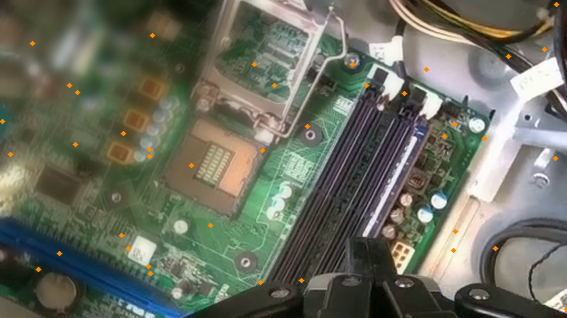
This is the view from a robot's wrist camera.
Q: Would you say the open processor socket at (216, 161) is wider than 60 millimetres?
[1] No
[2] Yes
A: 1
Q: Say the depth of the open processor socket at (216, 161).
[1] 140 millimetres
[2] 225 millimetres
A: 2
